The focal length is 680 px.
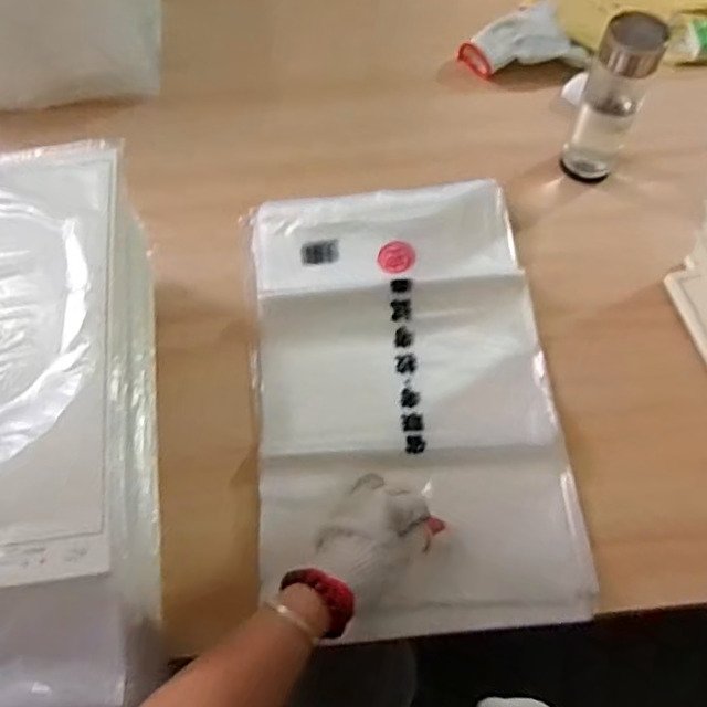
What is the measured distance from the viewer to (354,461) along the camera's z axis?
0.64m

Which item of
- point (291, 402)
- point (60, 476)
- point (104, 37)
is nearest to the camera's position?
point (60, 476)

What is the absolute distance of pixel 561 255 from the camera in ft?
2.58

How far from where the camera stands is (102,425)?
47.8 cm

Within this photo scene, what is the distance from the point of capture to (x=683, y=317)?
2.434 ft

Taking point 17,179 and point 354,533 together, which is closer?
point 354,533

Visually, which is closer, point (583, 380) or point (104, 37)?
point (583, 380)

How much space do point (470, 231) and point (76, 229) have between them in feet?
1.39

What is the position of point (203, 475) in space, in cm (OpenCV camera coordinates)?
(-14.5, 11.9, 65.7)

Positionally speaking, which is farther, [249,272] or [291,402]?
[249,272]

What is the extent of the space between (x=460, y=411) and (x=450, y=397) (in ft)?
0.07

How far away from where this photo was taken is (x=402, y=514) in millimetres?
561

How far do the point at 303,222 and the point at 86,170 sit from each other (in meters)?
0.26

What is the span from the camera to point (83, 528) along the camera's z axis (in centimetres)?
44.8

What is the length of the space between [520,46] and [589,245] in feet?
0.97

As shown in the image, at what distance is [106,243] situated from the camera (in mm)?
563

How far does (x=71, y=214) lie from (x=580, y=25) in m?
0.73

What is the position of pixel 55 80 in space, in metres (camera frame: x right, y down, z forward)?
(-0.388, -0.357, 0.882)

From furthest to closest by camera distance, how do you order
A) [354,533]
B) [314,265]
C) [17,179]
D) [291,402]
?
1. [314,265]
2. [291,402]
3. [17,179]
4. [354,533]

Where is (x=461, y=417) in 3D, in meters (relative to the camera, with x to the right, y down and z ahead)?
(0.107, 0.063, 0.669)

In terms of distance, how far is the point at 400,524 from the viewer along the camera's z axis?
22.05 inches

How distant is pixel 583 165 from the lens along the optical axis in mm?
821

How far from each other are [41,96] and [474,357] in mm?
665
